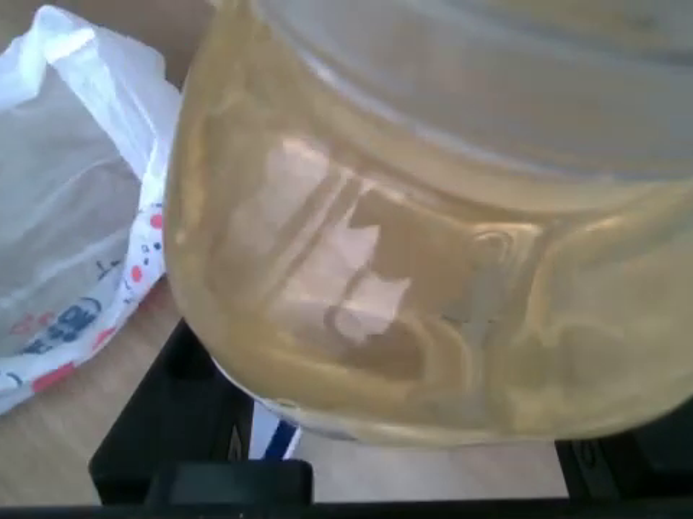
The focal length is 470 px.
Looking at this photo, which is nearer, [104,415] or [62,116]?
[104,415]

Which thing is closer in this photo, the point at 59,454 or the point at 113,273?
the point at 59,454

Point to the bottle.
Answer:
[462, 245]

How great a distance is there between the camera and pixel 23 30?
1.650 feet

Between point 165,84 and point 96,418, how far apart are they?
253 mm

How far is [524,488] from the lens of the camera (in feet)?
1.193

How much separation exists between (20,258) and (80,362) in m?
0.108

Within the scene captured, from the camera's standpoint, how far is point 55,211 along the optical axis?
1.224 feet

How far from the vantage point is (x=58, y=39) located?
11.81 inches

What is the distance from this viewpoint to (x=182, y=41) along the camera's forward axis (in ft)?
1.834

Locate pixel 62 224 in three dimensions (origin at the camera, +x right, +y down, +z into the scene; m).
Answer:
(-0.226, -0.028, 0.374)

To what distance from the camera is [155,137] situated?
0.320 meters

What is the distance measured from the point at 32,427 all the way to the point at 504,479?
0.340 metres

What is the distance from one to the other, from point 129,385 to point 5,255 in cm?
13.8

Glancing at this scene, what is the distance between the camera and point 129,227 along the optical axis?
0.396m

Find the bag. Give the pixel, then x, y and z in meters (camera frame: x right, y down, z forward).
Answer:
[15,188], at (-0.272, -0.059, 0.384)

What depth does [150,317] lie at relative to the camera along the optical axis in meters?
0.367

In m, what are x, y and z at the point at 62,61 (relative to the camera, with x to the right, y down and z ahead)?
(-0.180, -0.126, 0.296)
